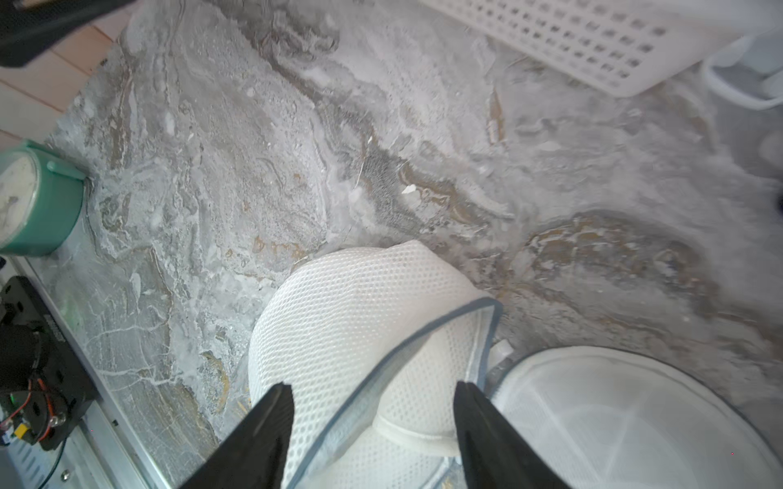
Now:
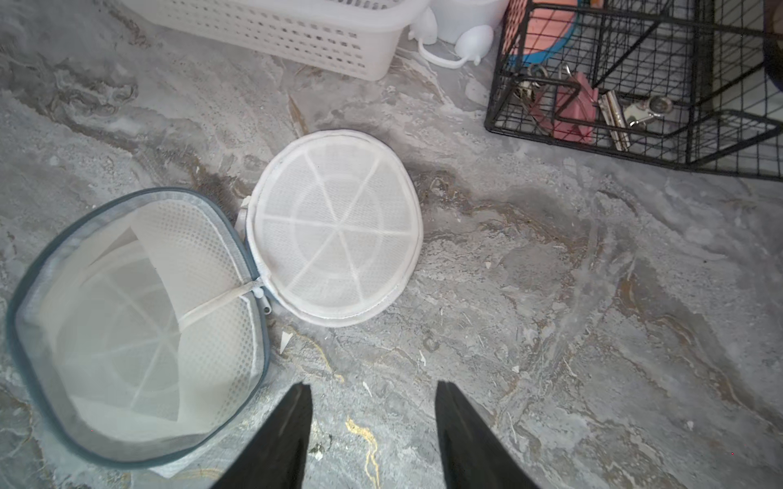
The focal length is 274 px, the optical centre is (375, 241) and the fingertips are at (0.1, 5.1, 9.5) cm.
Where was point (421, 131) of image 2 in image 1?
[664, 180]
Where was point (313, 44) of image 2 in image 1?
[572, 33]
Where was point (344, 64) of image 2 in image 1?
[593, 68]
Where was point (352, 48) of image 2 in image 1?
[634, 49]
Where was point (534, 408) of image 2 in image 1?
out of view
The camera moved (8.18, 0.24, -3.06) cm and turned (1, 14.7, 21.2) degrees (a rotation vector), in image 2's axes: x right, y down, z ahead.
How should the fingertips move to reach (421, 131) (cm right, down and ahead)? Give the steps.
Same point in image 1: (664, 180)
Lens distortion: small
Corrected for the turn = (664, 180) rotated by (-1, -14.7, -21.2) degrees = (515, 125)
Disparity in x = 515 - 421 = 94 px
Pixels from centre = 515 - 375 = 140 px
Depth = (focal length · move right - pixels from centre · move ahead) / disparity = (274 · 8.18 - 140 · (-3.06)) / 94 = (2241.32 - (-428.4)) / 94 = 2669.72 / 94 = 28.4 cm
Right of the camera ≈ 4.7 cm
Down from the camera ≈ -10.7 cm
From the fingertips = (right, down, depth) - fingertips = (4.7, -10.7, 28.4) - (0.1, 5.1, 9.5) = (4.6, -15.8, 18.9) cm
Between the fingers? no
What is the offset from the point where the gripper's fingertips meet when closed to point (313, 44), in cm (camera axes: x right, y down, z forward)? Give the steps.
Same point in image 1: (572, 33)
Lens distortion: small
Corrected for the turn = (572, 33) rotated by (-1, -14.7, -21.2) degrees = (406, 22)
Disparity in x = 406 - 313 = 93 px
Pixels from centre = 406 - 375 = 31 px
Depth = (focal length · move right - pixels from centre · move ahead) / disparity = (274 · 8.18 - 31 · (-3.06)) / 93 = (2241.32 - (-94.86)) / 93 = 2336.18 / 93 = 25.1 cm
Right of the camera ≈ -5.7 cm
Down from the camera ≈ -16.9 cm
From the fingertips = (right, down, depth) - fingertips = (-5.7, -16.9, 25.1) - (0.1, 5.1, 9.5) = (-5.8, -22.0, 15.6) cm
Between the fingers? no
